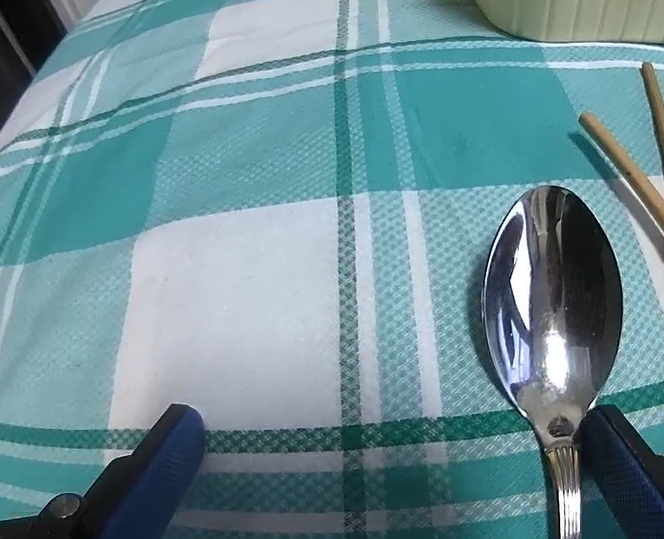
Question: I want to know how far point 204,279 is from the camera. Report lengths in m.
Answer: 0.148 meters.

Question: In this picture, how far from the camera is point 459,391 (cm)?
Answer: 11.3 centimeters.

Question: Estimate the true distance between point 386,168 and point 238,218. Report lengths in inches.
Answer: 2.2 inches.

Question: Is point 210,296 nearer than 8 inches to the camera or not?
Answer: Yes.

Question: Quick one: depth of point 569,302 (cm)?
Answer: 11.0 centimeters.

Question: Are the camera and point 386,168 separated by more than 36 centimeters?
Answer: No.

